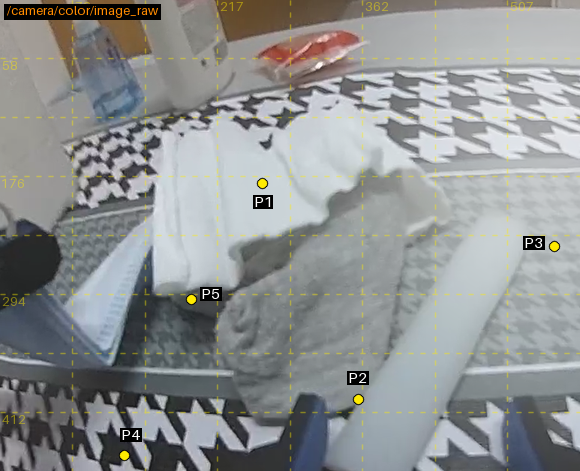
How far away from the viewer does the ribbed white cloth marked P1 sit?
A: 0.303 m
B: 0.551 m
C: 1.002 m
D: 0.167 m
D
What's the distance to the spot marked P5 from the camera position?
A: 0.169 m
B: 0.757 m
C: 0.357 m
A
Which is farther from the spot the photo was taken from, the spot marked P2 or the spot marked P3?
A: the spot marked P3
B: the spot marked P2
A
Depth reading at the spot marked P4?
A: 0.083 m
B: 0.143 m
B
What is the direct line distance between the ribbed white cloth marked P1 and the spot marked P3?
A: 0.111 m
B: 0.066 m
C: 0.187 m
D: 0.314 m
A
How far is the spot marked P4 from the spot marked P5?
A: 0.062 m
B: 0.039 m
A
